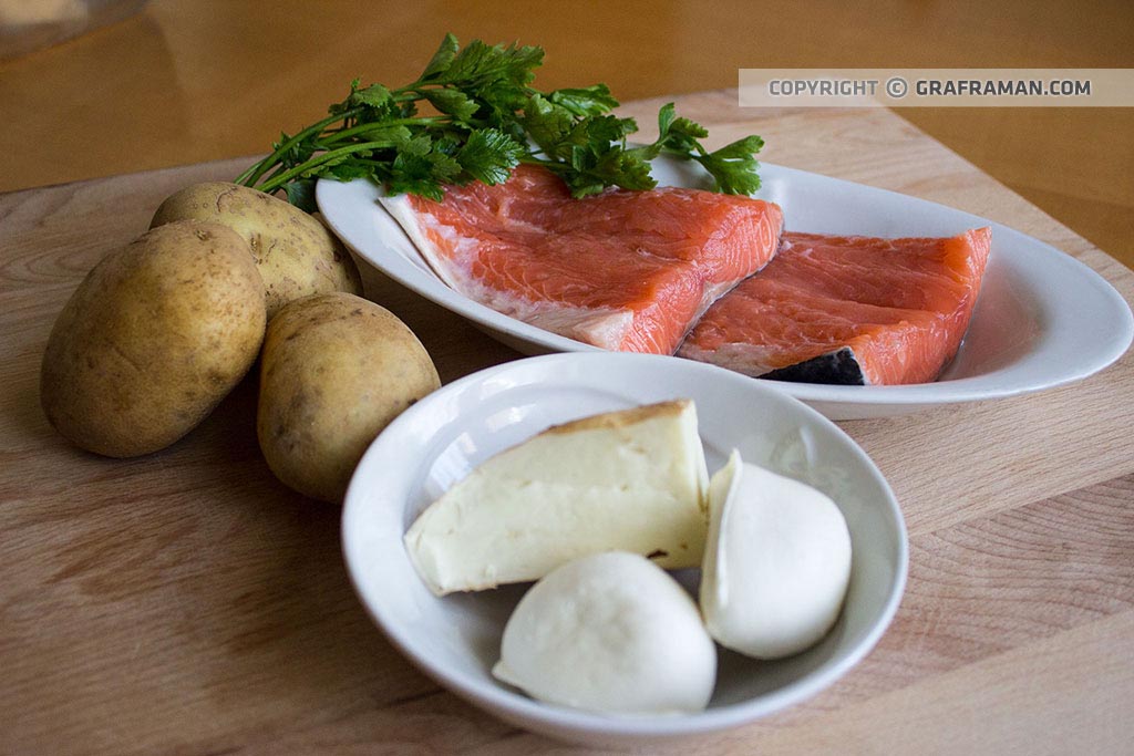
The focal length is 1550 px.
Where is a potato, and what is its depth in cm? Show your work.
Location: (153, 339)
Opposite edges: (66, 436), (241, 239)
Size in the image = √((241 − 66)² + (436 − 239)²) = 264 px
Actual size ≈ 8.4 cm
Depth = focal length × actual size / size in the image = 1550 × 8.4 / 264 = 49.3 cm
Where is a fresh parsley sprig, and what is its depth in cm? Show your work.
Location: (485, 134)
Opposite edges: (240, 175), (762, 143)
Size in the image = √((762 − 240)² + (175 − 143)²) = 523 px
Actual size ≈ 21.5 cm
Depth = focal length × actual size / size in the image = 1550 × 21.5 / 523 = 63.7 cm
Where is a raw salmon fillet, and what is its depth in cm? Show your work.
Location: (594, 254)
Opposite edges: (410, 237), (763, 265)
Size in the image = √((763 − 410)² + (265 − 237)²) = 354 px
Actual size ≈ 14.1 cm
Depth = focal length × actual size / size in the image = 1550 × 14.1 / 354 = 61.7 cm
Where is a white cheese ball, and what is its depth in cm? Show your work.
Location: (610, 641)
Opposite edges: (506, 627), (714, 654)
Size in the image = √((714 − 506)² + (654 − 627)²) = 210 px
Actual size ≈ 5.5 cm
Depth = focal length × actual size / size in the image = 1550 × 5.5 / 210 = 40.6 cm
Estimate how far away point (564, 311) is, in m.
0.577
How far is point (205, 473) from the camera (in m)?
0.516
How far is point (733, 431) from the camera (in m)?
0.487
